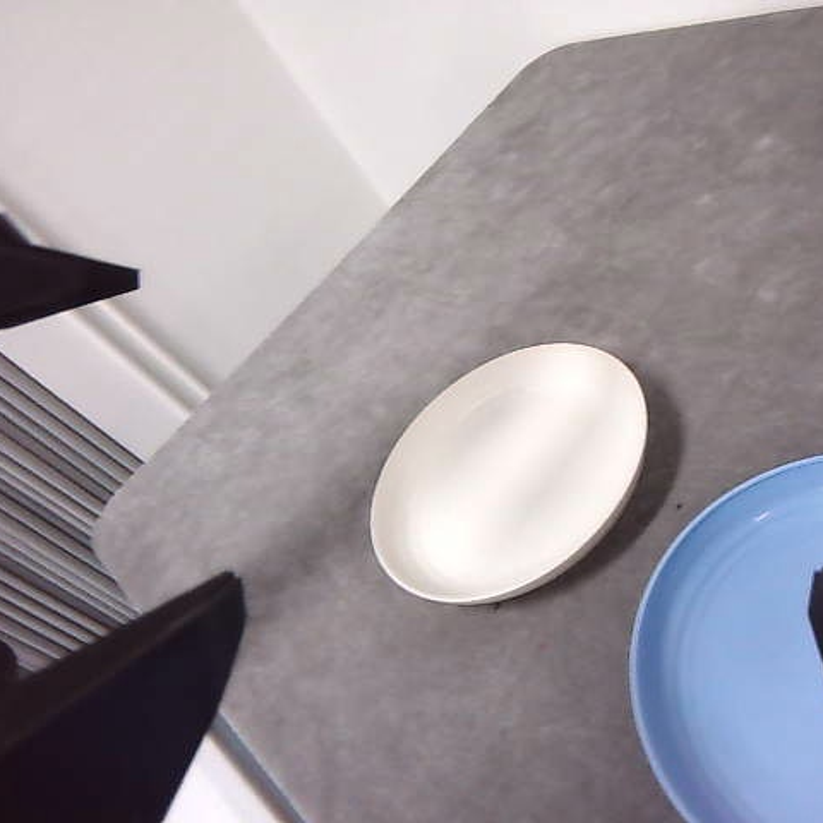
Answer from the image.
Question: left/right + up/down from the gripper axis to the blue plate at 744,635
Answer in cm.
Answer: Right: 10.2 cm, down: 16.0 cm.

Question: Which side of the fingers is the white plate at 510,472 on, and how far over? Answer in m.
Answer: Left: 0.011 m.

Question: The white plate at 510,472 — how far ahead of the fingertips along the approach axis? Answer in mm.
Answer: 356 mm.

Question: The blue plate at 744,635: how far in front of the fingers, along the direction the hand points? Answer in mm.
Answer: 198 mm.

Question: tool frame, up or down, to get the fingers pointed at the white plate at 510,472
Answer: Down.

